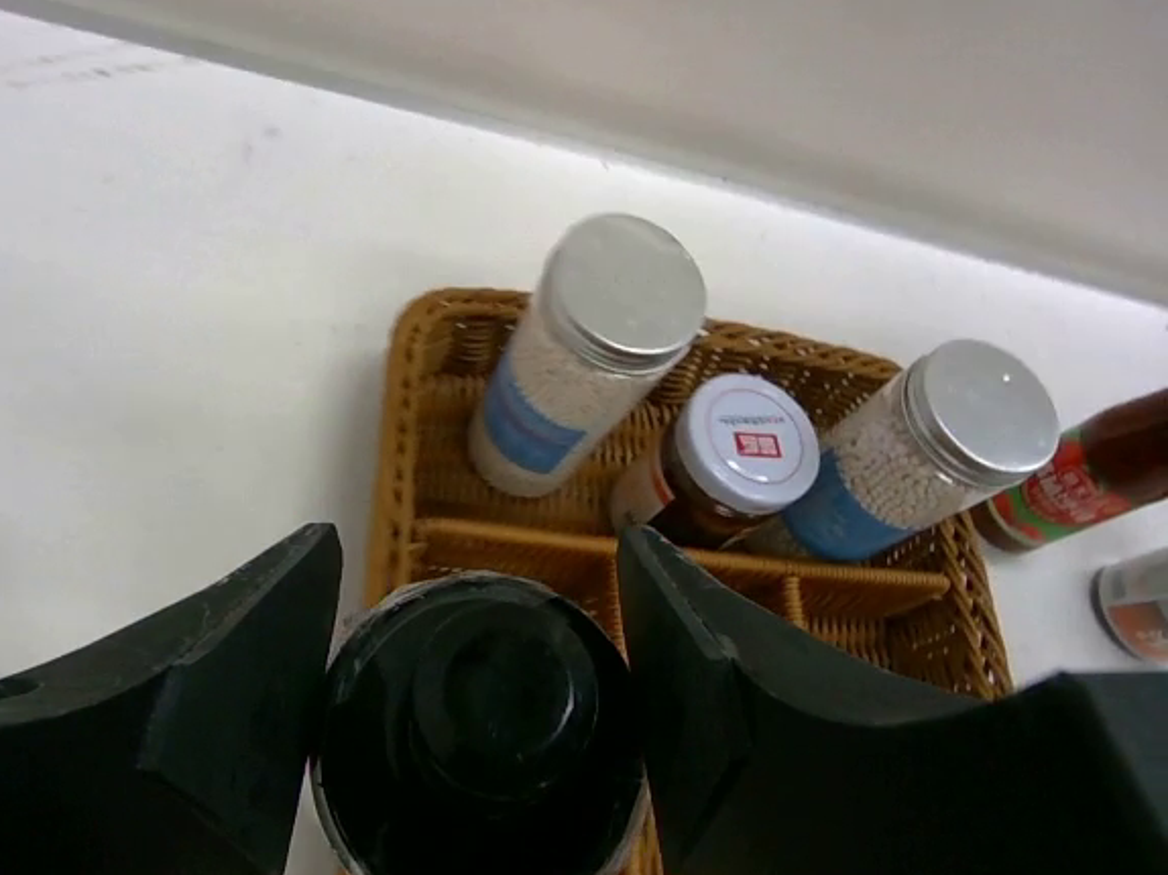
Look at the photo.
Edge to edge, how wide is the grey-lidded jar at pixel column 619, row 304?
1) 2.6 centimetres
2) 5.5 centimetres
2)
Tell me the distance between the camera and the grey-lidded jar at pixel column 619, row 304.
1) 27.1 centimetres
2) 8.5 centimetres
3) 4.8 centimetres
4) 15.2 centimetres
1)
